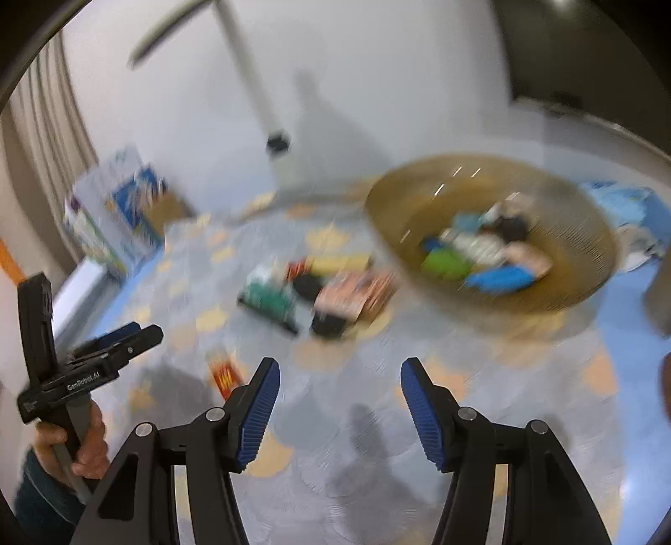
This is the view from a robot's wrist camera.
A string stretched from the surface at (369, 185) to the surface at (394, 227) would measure 14.7 cm.
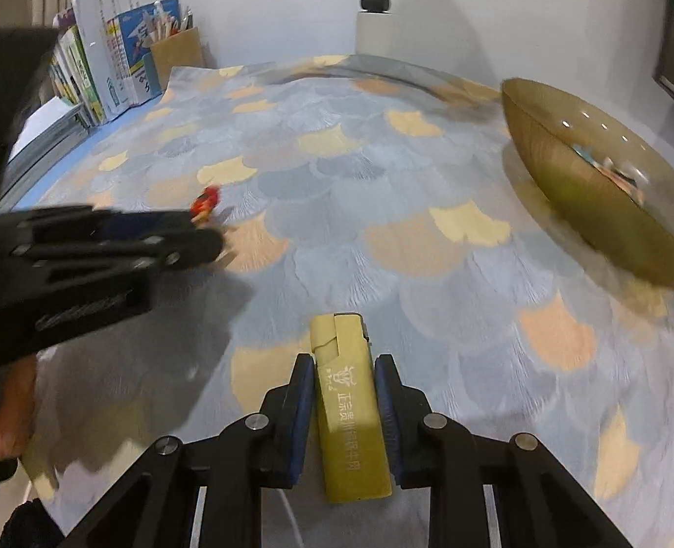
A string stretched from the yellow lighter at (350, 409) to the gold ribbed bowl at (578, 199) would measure 17.3 cm.
